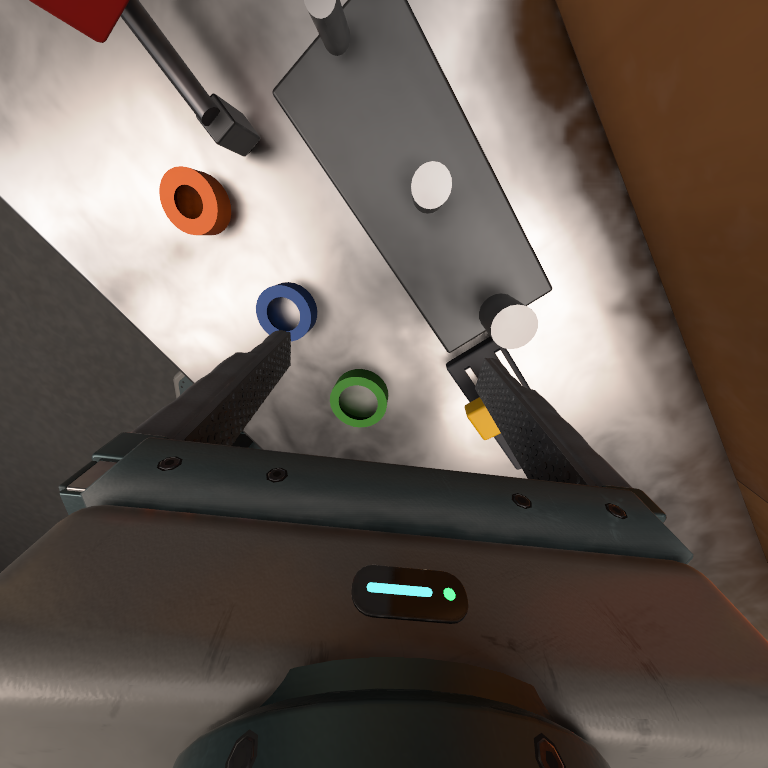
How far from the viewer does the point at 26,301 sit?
132.2cm

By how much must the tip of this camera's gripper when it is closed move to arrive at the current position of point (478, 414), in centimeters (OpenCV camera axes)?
(8.6, 4.4, 7.4)

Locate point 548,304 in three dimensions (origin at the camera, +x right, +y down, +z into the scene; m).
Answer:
(0.159, -0.077, 0.295)

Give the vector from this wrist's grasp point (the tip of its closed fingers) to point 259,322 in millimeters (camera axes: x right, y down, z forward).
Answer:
(-127, -47, 100)

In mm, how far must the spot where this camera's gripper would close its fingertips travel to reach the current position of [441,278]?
120

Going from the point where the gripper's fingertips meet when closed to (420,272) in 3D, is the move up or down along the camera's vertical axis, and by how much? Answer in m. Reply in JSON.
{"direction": "up", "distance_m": 0.087}

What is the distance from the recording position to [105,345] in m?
1.380

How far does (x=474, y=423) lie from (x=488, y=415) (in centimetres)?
1.5

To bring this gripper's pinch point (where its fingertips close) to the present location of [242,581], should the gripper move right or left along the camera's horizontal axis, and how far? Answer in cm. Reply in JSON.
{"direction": "left", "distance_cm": 2.4}

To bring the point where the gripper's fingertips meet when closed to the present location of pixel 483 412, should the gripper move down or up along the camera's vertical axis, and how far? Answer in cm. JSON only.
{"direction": "down", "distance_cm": 4.2}

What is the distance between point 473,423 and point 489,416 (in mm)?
16

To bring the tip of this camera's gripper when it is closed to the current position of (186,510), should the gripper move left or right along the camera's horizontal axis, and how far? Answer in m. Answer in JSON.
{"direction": "left", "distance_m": 0.041}

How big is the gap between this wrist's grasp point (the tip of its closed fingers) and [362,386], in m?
0.149

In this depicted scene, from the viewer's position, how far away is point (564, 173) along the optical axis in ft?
0.821

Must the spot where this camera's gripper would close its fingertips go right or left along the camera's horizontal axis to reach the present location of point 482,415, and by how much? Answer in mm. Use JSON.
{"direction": "right", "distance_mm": 89}

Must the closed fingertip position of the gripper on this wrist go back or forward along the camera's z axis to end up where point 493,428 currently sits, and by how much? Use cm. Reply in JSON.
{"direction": "forward", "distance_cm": 7.9}

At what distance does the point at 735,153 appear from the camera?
160mm

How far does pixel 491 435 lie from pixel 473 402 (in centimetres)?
3.5

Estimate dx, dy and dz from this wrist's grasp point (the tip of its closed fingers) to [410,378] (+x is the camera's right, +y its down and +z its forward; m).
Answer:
(0.028, 0.009, 0.135)

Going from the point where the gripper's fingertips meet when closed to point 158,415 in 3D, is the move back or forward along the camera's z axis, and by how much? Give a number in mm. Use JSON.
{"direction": "back", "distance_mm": 107}
